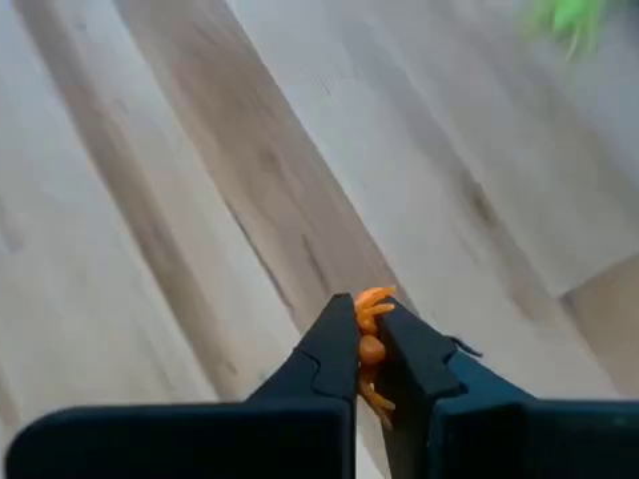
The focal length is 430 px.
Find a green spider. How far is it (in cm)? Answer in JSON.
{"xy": [565, 27], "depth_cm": 15.8}
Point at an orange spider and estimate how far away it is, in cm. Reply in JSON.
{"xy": [372, 350], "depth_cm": 8.7}
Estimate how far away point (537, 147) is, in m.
0.158
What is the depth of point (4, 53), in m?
0.205
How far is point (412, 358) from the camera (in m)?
0.072
